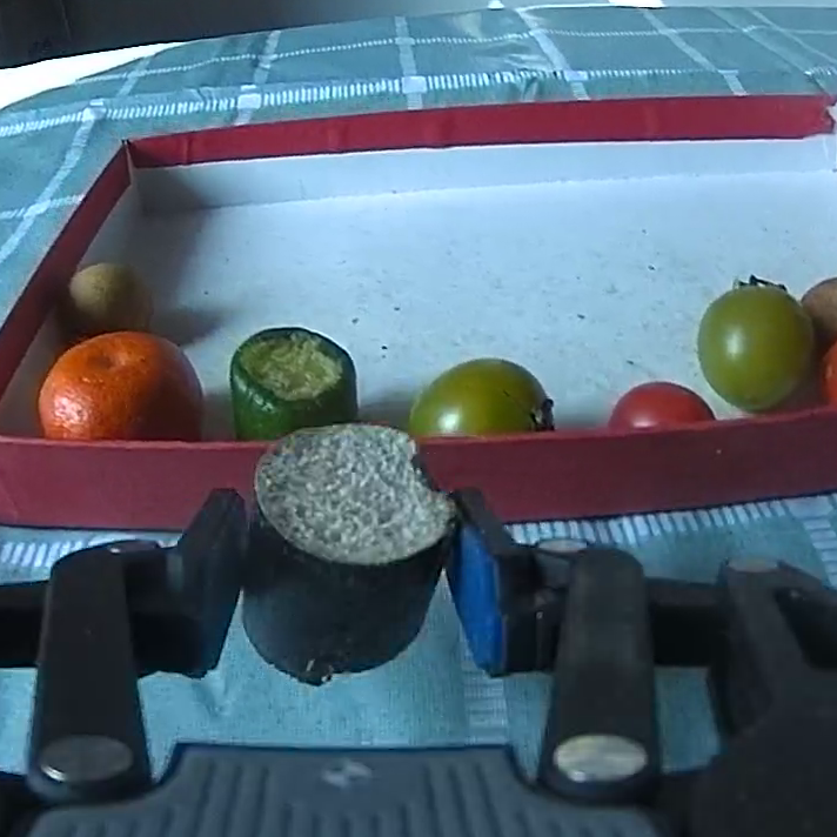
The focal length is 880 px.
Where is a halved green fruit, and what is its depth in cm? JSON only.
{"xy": [288, 375], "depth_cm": 22.0}
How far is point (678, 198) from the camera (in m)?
0.333
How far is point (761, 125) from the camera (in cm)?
33.9
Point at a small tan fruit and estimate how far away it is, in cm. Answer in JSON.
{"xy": [112, 296], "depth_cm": 27.1}
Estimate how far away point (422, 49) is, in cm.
54.0
